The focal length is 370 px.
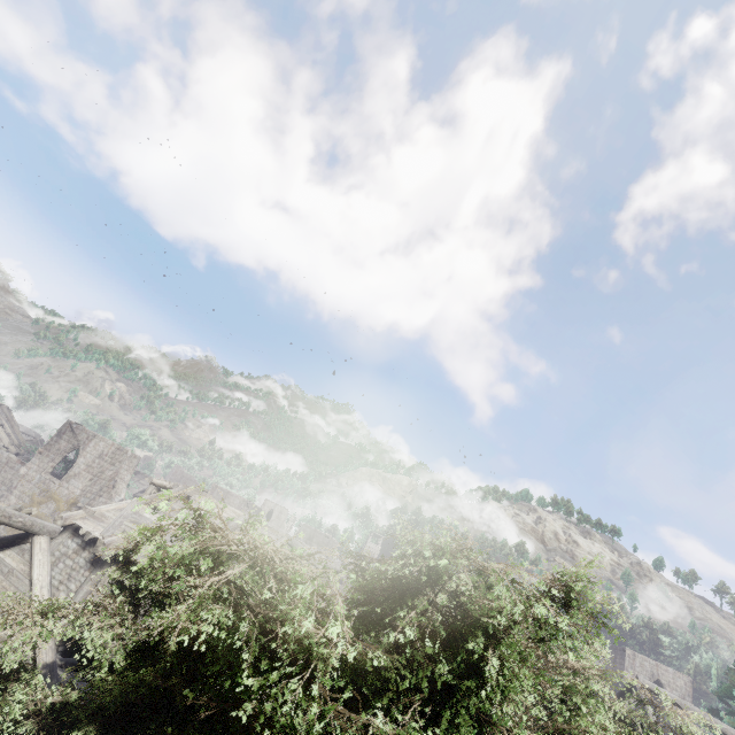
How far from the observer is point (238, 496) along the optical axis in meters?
51.7

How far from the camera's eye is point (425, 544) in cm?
392

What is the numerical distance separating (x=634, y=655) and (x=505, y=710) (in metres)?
50.3

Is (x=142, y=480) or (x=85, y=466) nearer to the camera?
(x=85, y=466)

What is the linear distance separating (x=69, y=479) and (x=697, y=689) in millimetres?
97222

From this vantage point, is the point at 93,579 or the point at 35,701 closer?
the point at 35,701

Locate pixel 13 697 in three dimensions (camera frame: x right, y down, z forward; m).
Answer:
(-6.40, 5.97, 6.64)

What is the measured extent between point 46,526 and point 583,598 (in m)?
15.5

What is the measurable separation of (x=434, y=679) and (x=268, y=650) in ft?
9.68

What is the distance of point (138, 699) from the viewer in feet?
19.6

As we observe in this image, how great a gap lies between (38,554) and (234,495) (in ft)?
140

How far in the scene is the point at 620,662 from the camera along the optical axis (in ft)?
128

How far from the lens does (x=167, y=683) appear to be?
6160mm

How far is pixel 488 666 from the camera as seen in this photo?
3.93 metres

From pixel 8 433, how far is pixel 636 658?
69.2 m

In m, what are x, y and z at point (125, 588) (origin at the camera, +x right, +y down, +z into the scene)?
(-6.11, 5.58, 9.28)

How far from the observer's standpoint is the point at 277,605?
5.86 meters

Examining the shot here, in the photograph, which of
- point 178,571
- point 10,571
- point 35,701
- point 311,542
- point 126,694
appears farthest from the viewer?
point 311,542

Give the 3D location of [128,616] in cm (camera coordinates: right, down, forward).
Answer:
(-539, 560, 827)

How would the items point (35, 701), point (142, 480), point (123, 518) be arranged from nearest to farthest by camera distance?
point (35, 701)
point (123, 518)
point (142, 480)

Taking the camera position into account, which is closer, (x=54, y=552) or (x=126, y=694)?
(x=126, y=694)

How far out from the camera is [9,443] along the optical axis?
36.9m

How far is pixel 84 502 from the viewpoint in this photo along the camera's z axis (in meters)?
29.6
